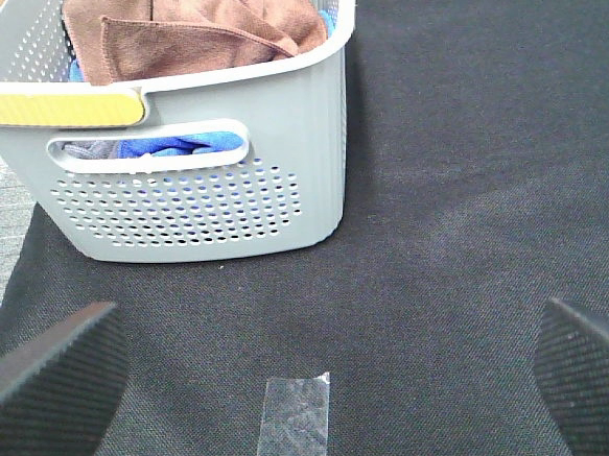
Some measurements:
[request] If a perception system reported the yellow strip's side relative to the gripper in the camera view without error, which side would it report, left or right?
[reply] Left
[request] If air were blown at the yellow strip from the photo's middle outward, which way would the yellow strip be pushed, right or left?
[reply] Left
